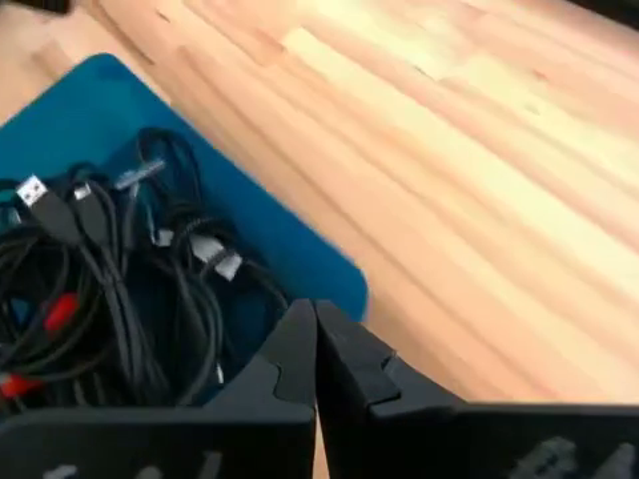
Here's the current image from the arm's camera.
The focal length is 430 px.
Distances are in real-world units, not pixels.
d(pixel column 547, row 205, pixel column 473, row 168): 48 millimetres.
d(pixel column 317, row 345, pixel column 250, row 32): 355 millimetres.
d(pixel column 49, row 100, pixel column 621, row 261): 371 millimetres.
measured depth of pixel column 621, row 261: 251 millimetres.
lens-to-pixel column 473, row 168 distance: 286 millimetres.
more distant: pixel column 547, row 205 or pixel column 250, row 32: Pixel column 250, row 32.
